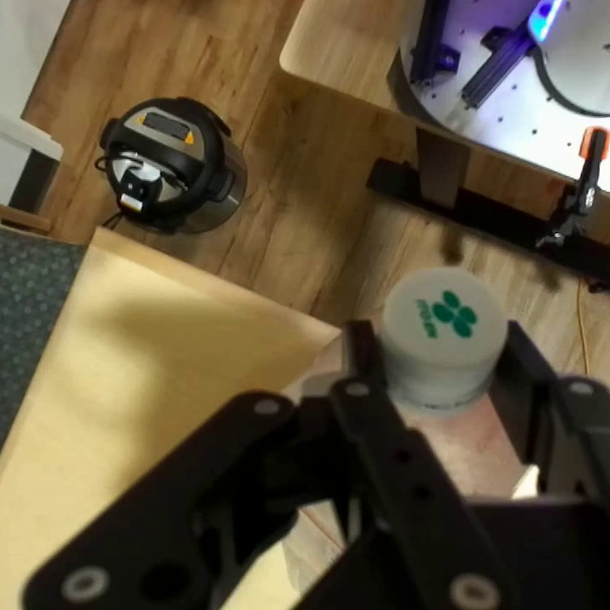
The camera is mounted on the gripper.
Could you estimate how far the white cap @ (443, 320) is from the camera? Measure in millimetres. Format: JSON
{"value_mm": 151}
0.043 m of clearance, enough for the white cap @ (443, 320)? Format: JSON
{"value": true}
